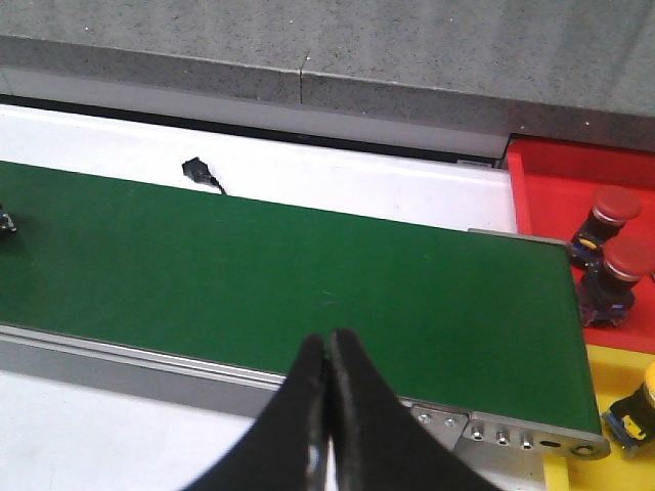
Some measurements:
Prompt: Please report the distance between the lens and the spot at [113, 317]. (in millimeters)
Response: 332 millimeters.

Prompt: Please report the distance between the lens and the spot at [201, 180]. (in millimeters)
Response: 531 millimeters.

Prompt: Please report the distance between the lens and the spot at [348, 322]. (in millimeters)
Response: 335 millimeters.

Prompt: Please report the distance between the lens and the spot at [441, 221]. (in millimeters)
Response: 503 millimeters.

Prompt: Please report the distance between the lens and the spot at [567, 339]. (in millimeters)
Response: 332 millimeters.

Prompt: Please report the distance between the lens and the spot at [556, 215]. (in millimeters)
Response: 509 millimeters.

